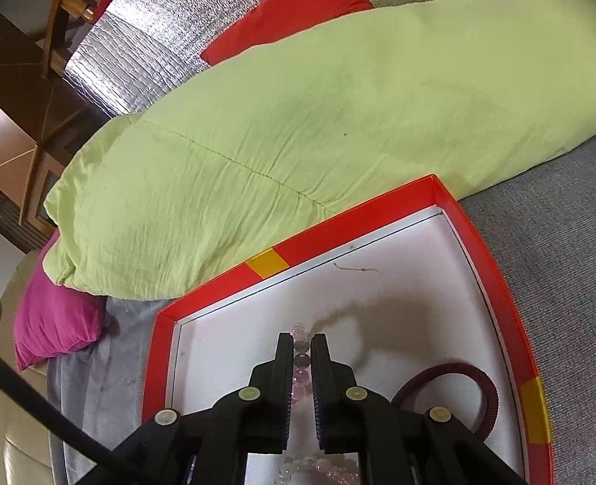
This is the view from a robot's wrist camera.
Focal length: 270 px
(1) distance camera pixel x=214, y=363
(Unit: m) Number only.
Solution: 0.191
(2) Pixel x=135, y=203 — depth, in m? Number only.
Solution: 0.203
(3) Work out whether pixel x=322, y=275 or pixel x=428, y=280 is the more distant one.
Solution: pixel x=322, y=275
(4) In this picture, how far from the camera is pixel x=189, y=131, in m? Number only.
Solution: 0.175
